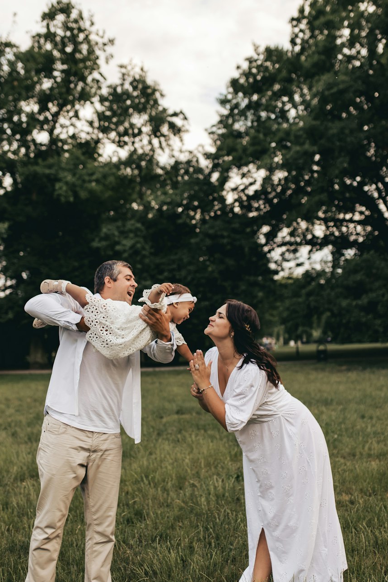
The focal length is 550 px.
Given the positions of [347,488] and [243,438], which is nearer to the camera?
[243,438]

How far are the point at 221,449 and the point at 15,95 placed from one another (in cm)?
2687

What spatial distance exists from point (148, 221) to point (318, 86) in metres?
12.0

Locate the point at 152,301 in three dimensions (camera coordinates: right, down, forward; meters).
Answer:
(-0.24, 0.06, 3.17)

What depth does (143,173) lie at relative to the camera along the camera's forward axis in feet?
118

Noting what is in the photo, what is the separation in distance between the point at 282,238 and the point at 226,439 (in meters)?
22.8

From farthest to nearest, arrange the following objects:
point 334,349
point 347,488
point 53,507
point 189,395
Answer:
point 334,349 > point 189,395 > point 347,488 > point 53,507

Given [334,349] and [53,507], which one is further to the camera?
[334,349]

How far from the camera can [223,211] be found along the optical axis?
3059 centimetres

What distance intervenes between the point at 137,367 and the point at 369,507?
325cm

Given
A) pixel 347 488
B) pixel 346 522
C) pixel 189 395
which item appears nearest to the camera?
pixel 346 522

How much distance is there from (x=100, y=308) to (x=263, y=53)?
97.9ft

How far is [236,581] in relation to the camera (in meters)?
4.17

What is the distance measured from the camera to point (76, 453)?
3371 mm

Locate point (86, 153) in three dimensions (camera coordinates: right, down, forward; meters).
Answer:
(-7.06, -9.00, 35.61)

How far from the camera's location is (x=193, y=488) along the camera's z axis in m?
6.48

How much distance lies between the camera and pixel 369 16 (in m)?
23.7

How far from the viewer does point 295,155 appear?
2472 centimetres

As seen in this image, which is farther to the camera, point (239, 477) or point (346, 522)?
point (239, 477)

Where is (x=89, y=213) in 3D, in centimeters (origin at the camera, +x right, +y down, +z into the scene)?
(-659, -488, 3446)

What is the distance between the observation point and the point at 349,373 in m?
21.5

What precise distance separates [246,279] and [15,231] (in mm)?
14931

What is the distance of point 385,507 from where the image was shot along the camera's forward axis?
5.59m
